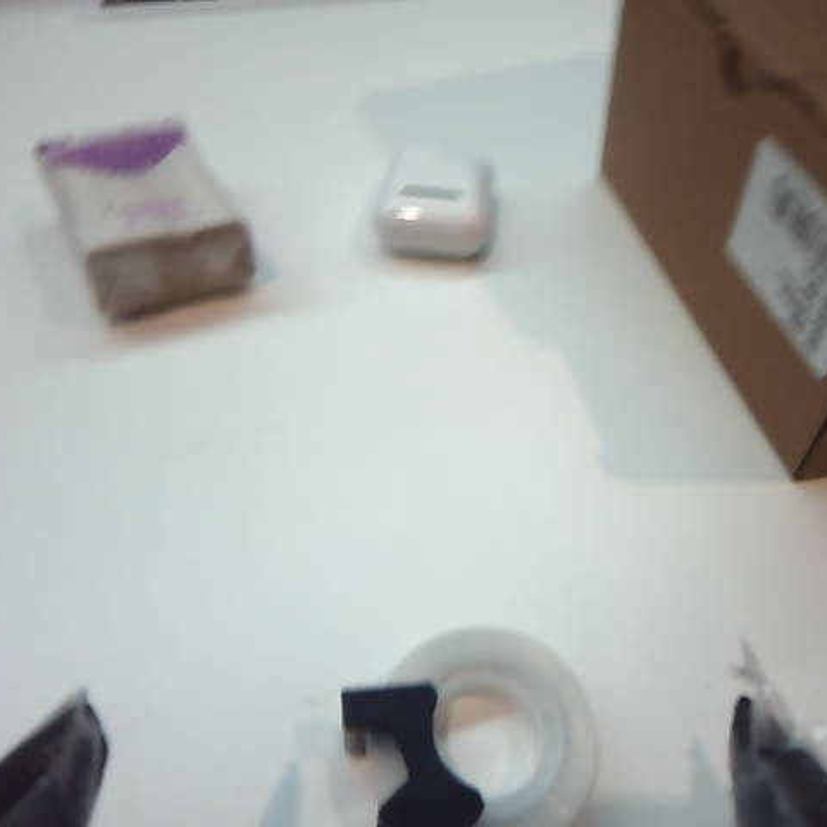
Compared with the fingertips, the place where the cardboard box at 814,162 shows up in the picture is higher.
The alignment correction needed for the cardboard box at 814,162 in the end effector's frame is 3.6 inches right and 1.5 inches up.
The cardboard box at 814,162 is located 6.9 inches from the end effector's fingertips.
